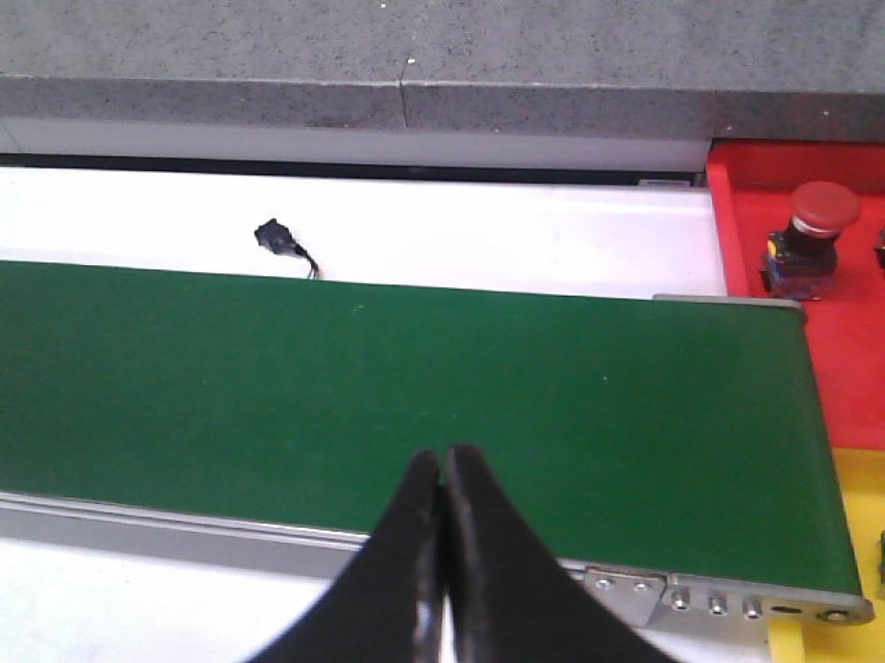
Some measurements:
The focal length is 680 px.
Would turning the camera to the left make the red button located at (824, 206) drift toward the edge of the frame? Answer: Yes.
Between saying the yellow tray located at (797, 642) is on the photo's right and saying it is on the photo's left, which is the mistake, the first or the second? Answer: The second.
